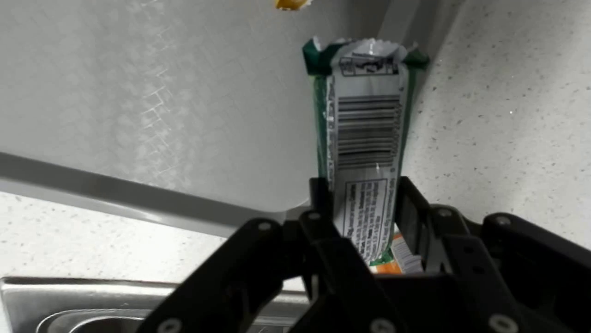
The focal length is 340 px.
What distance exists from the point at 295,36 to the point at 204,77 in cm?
6.2

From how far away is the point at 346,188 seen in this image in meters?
0.148

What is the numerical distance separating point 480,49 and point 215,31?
168mm

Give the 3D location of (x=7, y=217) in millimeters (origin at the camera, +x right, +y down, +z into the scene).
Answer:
(-215, 40, 249)

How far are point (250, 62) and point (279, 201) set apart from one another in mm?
105

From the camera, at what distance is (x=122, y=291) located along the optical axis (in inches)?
11.34

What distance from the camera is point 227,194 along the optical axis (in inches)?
9.84

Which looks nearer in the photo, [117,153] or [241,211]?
[117,153]

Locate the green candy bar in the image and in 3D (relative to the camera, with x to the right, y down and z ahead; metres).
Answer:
[367,129], at (0.028, -0.014, 0.138)

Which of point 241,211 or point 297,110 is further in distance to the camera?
point 241,211

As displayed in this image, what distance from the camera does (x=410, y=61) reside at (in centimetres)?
13.0

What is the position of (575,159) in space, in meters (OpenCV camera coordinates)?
(0.214, -0.002, 0.261)

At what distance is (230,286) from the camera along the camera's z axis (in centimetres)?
9.4

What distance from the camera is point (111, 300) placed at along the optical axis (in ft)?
0.956

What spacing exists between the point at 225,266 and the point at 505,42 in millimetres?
223

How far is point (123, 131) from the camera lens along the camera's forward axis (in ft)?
0.730

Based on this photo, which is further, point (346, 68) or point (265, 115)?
point (265, 115)

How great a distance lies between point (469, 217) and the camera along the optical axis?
0.918 feet
